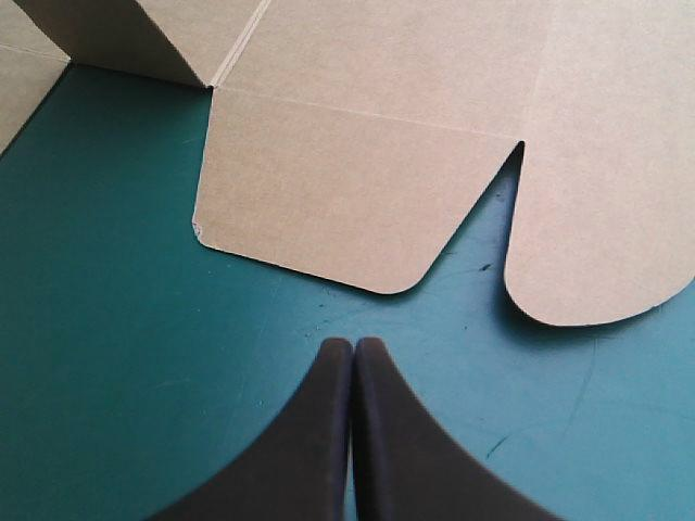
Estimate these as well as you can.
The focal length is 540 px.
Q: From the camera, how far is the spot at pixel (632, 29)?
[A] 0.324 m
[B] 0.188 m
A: A
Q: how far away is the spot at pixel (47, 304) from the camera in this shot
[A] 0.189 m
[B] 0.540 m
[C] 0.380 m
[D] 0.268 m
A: D
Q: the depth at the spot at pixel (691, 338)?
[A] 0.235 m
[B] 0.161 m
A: A
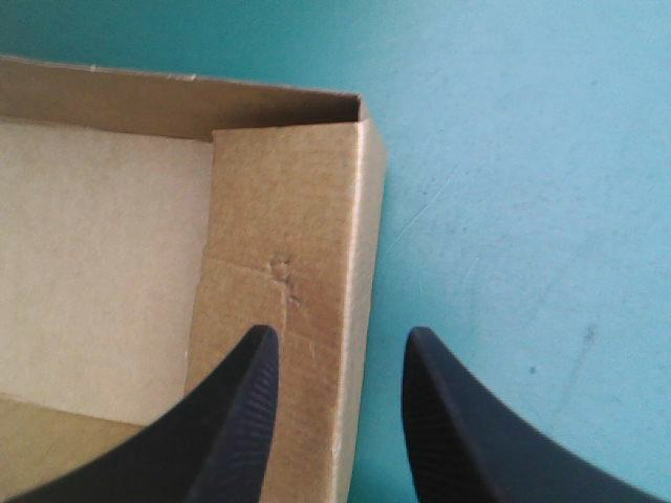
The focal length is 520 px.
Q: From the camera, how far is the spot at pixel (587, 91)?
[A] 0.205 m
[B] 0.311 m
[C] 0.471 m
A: B
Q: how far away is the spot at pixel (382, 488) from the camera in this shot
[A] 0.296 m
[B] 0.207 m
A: A
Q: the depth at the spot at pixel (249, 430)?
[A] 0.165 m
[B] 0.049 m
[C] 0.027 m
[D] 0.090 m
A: D
